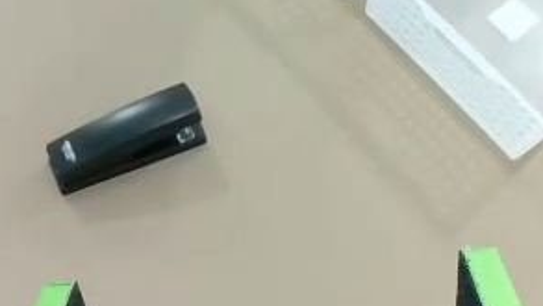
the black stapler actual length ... 114 mm
